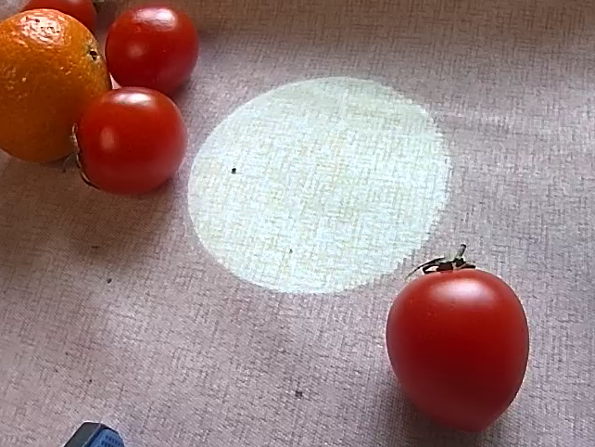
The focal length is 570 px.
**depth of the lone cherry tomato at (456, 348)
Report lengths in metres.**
approx. 0.099 m

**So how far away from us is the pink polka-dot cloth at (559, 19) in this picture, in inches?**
approx. 6.1 in

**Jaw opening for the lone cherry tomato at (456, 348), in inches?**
approx. 1.1 in

